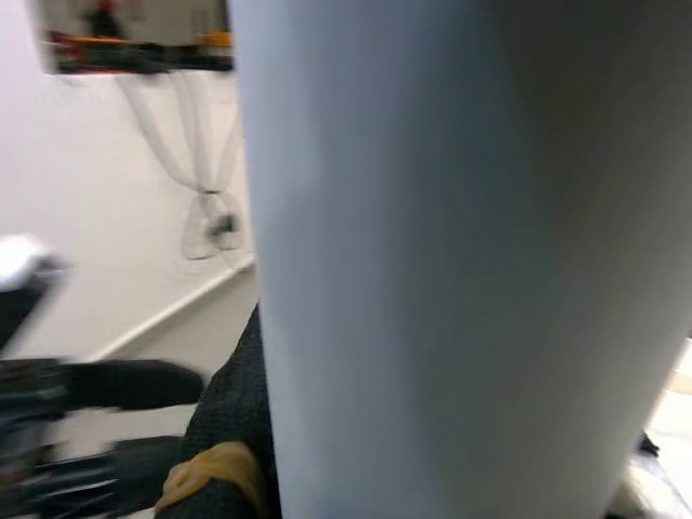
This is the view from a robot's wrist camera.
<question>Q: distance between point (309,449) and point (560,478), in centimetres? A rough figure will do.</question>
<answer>4cm.</answer>
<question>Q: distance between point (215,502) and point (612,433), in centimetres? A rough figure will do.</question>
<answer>6cm.</answer>
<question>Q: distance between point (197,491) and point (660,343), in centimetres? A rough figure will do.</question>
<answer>7cm.</answer>
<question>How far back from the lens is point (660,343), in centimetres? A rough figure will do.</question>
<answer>6cm.</answer>
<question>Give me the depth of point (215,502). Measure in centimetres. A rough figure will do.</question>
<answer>6cm.</answer>
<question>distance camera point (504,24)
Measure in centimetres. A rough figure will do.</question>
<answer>4cm.</answer>
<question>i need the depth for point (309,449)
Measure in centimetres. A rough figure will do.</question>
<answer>6cm.</answer>
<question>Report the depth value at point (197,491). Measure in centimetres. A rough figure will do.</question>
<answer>6cm.</answer>
